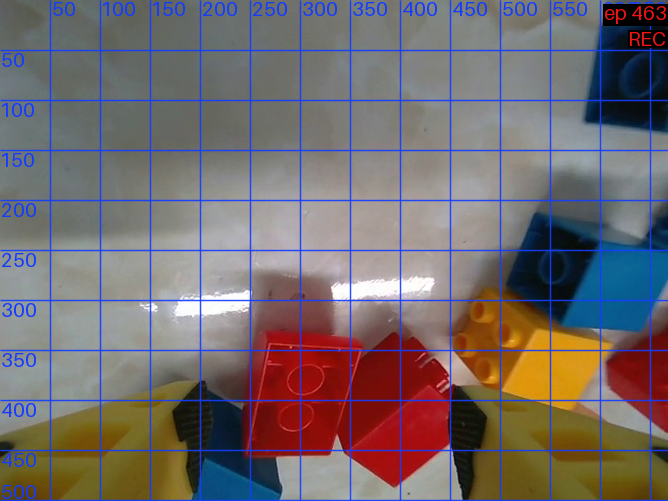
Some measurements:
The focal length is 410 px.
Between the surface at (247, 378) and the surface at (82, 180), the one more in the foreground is the surface at (82, 180).
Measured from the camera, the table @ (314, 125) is 125 mm away.
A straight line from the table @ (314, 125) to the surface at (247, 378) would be 94 mm long.
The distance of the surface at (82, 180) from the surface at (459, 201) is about 122 mm.
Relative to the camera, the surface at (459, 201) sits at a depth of 148 mm.
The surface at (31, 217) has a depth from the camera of 117 mm.
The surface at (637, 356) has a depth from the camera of 194 mm.
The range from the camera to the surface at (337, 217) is 139 mm.
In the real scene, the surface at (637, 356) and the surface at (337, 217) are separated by 166 mm, point to point.
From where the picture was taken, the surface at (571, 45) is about 135 mm away.
